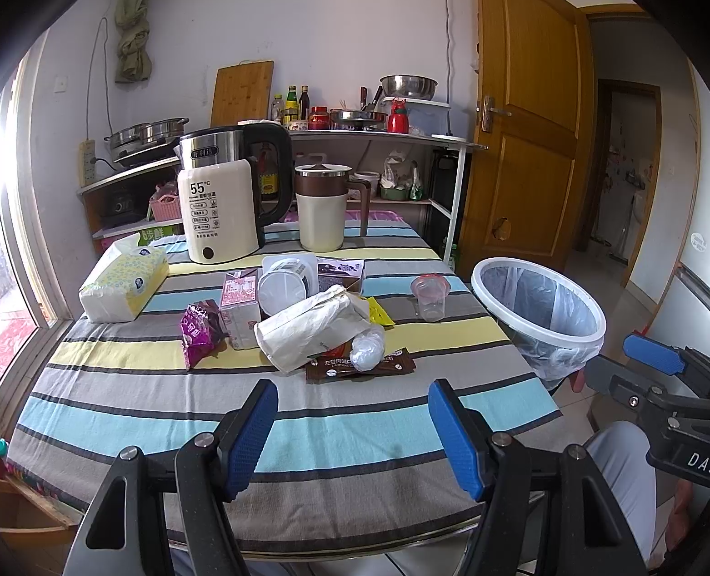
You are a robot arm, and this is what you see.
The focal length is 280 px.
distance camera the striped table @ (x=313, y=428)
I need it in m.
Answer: Approximately 0.184 m.
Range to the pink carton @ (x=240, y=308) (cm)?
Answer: Approximately 23.2 cm.
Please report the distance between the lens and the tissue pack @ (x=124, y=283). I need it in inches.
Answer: Approximately 10.5 in.
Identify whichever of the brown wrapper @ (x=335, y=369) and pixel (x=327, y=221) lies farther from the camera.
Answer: Pixel (x=327, y=221).
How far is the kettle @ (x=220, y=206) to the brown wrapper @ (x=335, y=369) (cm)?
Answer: Approximately 31.1 cm.
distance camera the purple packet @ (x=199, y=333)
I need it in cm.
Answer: Approximately 23.1 cm.
